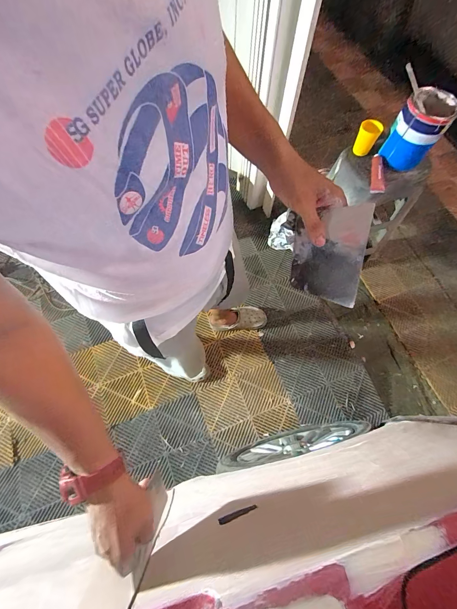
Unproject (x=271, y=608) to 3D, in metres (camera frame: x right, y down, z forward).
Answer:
(0.050, 0.349, 0.318)

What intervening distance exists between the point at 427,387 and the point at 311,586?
1.349 meters

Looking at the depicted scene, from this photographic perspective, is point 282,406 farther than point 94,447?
Yes

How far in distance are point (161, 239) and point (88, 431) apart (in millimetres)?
258

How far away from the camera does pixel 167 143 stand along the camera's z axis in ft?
0.849

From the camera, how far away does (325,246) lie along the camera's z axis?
0.409m

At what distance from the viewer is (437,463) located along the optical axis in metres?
0.528

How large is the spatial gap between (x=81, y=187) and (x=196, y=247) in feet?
0.588

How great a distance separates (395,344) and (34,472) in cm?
182.4

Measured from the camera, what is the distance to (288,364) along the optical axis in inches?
54.61

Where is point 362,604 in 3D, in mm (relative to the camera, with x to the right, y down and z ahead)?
(152, 340, 314)

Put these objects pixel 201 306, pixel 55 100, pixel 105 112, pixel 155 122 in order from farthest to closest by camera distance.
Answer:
1. pixel 201 306
2. pixel 155 122
3. pixel 105 112
4. pixel 55 100

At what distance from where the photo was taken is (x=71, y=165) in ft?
0.649

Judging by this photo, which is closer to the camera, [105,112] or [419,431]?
[105,112]

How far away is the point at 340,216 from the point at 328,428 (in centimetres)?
97.9

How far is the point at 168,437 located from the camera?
124.3cm

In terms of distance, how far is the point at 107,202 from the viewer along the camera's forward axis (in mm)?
240

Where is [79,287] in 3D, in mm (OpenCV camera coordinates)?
(-212, -25, 394)

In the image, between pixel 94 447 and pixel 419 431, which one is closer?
pixel 94 447

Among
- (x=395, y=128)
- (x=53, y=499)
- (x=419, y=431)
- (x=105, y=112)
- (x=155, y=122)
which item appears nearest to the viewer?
(x=105, y=112)

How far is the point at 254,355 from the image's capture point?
1.402m

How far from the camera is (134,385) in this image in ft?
4.400

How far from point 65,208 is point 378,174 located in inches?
45.24
